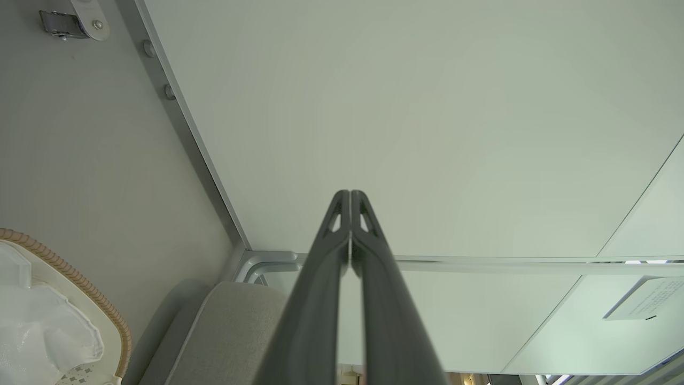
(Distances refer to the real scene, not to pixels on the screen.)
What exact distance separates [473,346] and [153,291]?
1.239m

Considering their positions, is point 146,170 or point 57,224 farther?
point 146,170

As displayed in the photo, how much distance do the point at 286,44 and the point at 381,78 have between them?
19.4cm

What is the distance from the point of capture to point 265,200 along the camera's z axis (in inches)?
29.11

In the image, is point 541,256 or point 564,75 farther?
point 541,256

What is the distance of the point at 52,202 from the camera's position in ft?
1.268

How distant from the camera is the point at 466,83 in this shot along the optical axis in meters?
0.493

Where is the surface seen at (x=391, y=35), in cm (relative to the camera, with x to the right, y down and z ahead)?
(9.1, -26.7, 46.4)

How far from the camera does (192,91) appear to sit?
56.8 cm

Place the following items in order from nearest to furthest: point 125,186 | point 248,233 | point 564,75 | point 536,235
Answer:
point 564,75, point 125,186, point 536,235, point 248,233

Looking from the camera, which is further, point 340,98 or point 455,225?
point 455,225

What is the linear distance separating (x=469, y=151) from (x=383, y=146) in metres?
0.190

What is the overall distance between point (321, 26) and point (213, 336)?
26.63 inches

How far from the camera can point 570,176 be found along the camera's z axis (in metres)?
0.575

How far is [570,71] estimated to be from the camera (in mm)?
454

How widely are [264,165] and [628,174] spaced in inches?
33.52

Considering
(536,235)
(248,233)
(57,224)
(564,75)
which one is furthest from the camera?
(248,233)

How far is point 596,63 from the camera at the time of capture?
44.0 cm

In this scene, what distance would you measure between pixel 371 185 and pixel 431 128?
20.4 cm

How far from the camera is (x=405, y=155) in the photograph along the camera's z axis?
60.7 centimetres

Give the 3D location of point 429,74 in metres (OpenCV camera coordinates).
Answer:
(0.168, -0.209, 0.494)

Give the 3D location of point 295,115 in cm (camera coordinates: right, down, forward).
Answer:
(-10.3, -15.3, 57.8)

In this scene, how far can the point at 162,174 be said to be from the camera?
614 millimetres
